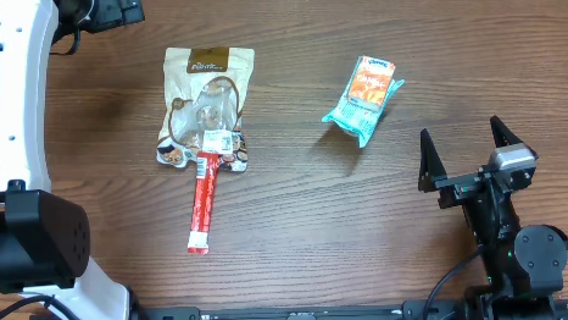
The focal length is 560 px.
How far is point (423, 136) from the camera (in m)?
0.740
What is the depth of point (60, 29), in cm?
66.3
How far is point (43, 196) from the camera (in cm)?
41.9
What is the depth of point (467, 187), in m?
0.682
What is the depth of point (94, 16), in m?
0.663
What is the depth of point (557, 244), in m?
0.592
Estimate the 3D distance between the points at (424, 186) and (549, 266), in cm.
17.4
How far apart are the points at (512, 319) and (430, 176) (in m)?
0.182
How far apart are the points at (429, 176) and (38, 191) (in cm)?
46.1
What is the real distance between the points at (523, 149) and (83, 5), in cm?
55.9
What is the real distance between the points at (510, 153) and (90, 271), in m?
0.546
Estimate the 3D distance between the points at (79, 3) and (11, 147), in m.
0.228
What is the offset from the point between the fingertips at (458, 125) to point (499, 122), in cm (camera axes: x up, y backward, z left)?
0.4, 1.2, -4.9
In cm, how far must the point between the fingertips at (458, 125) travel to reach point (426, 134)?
5.2
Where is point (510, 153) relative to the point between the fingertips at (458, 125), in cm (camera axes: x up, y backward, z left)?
-3.8, 0.0, -6.9
